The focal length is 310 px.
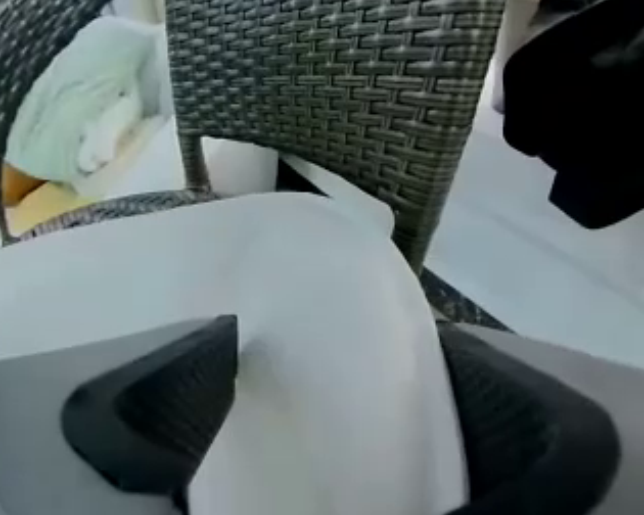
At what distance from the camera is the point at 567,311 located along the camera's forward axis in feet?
1.159

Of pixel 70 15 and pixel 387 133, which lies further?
pixel 70 15

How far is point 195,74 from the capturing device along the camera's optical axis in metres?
0.223

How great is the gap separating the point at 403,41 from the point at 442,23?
0.023 meters

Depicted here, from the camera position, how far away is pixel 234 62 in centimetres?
20.0

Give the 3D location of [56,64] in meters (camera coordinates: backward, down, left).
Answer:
(-0.499, -0.408, 0.649)

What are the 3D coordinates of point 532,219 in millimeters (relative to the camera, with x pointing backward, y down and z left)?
(-340, -34, -262)

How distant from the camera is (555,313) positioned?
374 mm

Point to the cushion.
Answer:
[311,391]

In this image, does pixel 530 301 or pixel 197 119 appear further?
pixel 530 301

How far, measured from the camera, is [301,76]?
6.93 inches

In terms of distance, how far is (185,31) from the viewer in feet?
0.663

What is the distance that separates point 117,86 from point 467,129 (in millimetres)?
776

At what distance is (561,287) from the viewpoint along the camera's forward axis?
34.7 centimetres

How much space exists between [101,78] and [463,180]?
30.77 inches

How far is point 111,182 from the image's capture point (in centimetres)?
53.8

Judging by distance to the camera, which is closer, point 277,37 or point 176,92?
point 277,37

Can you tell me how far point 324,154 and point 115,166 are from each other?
1.786ft
